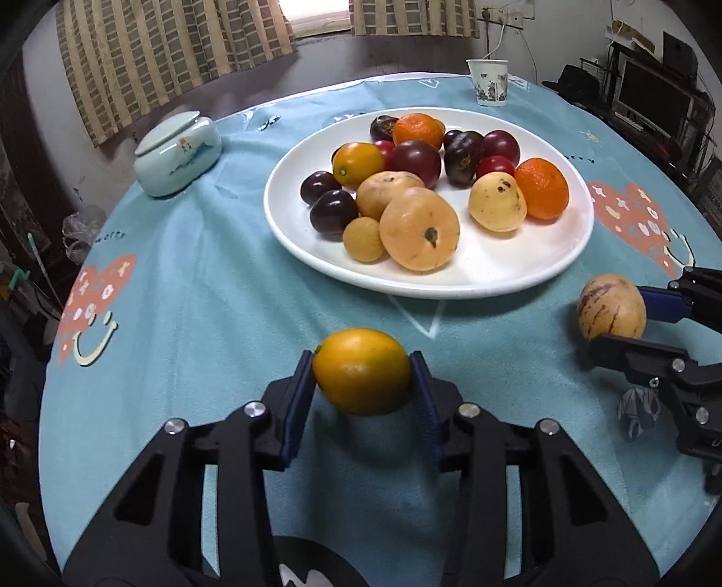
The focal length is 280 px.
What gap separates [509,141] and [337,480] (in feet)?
0.858

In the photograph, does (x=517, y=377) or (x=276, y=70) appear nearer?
(x=517, y=377)

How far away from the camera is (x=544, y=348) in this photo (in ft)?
0.409

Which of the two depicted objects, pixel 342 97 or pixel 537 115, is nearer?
pixel 537 115

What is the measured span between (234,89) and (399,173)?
987 millimetres

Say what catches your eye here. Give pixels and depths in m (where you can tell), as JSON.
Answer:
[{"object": "orange", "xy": [362, 371], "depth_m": 0.102}, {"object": "cloth", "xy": [190, 289], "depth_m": 0.180}, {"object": "plate", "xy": [519, 276]}]

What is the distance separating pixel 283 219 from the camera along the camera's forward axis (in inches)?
7.02

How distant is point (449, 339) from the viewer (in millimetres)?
139

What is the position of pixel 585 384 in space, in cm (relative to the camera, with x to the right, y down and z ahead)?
(12.2, 5.4, 10.7)

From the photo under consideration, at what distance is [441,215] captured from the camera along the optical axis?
13.7cm

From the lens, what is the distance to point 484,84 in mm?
322

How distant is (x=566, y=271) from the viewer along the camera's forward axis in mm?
149

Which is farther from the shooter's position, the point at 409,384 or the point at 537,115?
the point at 537,115

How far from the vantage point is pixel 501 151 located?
0.187m

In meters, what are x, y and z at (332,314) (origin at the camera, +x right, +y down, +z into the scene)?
(-0.016, 0.015, 0.154)

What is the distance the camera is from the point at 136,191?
322 millimetres

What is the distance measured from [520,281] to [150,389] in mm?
221

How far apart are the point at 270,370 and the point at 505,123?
304 mm
